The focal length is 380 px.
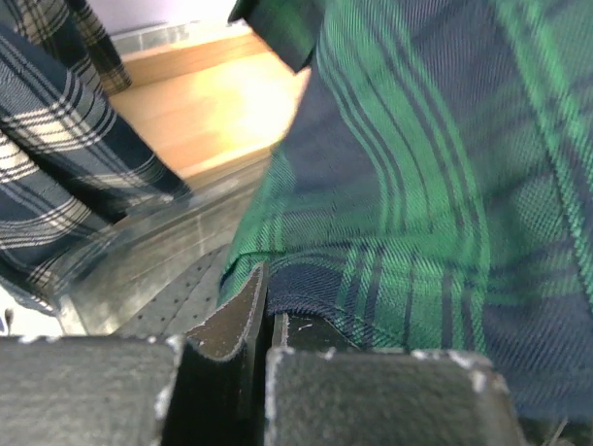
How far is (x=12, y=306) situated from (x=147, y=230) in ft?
0.54

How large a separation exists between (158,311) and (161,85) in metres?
0.37

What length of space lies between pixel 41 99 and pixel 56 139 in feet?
0.10

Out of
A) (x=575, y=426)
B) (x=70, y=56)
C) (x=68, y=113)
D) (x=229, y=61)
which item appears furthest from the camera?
(x=229, y=61)

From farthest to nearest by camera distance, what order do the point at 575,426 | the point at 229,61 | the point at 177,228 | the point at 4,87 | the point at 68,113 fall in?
1. the point at 229,61
2. the point at 177,228
3. the point at 575,426
4. the point at 68,113
5. the point at 4,87

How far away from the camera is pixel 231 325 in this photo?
0.09 m

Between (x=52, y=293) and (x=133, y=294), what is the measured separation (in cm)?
10.5

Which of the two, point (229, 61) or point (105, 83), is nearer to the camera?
point (105, 83)

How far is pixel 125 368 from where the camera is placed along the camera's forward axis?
32mm

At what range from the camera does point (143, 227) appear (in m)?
0.39

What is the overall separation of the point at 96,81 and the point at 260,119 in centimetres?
25.1

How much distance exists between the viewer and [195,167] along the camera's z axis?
46.3 centimetres

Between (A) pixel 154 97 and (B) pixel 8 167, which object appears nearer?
(B) pixel 8 167

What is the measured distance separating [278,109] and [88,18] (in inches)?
10.94

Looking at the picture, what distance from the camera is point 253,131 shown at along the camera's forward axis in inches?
22.39

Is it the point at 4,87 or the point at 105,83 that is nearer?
the point at 4,87

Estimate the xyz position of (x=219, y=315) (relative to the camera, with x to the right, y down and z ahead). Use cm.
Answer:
(-1.9, 2.3, 9.2)

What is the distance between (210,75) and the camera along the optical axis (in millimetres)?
612

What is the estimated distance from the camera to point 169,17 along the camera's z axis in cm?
68.2

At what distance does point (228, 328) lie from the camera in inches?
3.29

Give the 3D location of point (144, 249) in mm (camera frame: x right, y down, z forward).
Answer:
(-182, 31, 450)

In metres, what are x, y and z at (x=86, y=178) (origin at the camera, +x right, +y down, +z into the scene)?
(-0.152, -0.032, 0.272)

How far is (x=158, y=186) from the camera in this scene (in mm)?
335
